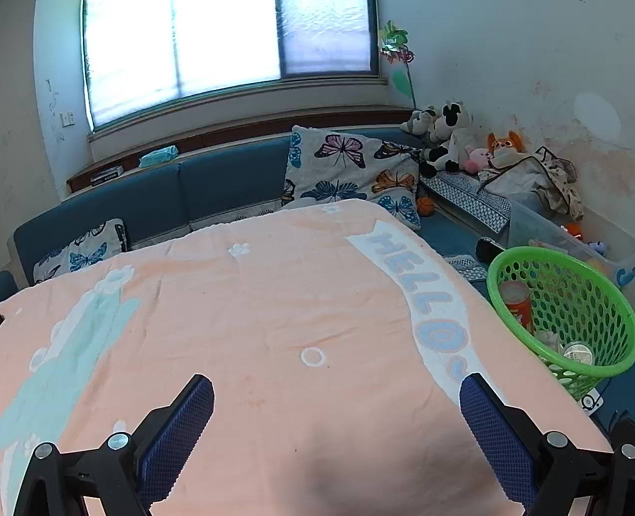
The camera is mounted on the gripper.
Operator: How far off is the worktop seen at (236,326) from whoever took this picture?
Robot: 352 millimetres
Operator: How far off is pixel (414,138) from whoever took this picture?
Robot: 1368 millimetres
Operator: Depth reading at pixel (497,415)?
Robot: 72 millimetres
Operator: Find the distance between pixel (350,351) and the camera.
Robot: 305 millimetres
